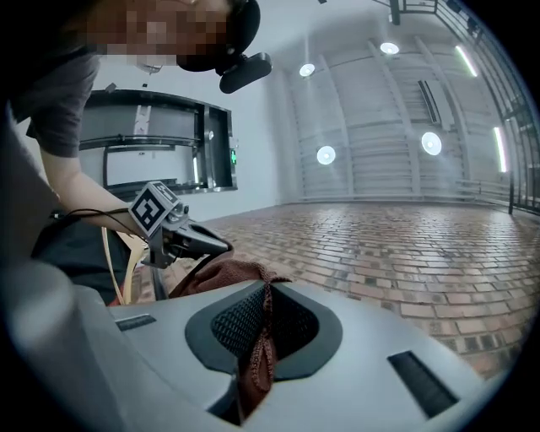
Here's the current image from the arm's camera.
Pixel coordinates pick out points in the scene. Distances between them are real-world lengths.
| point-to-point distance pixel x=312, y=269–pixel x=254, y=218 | 1.50 m |
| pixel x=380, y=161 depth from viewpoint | 2.86 m |
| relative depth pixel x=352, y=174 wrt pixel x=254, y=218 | 1.46 m |
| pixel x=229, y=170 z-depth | 2.65 m |
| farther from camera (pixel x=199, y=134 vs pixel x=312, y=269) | Pixel x=199, y=134 |
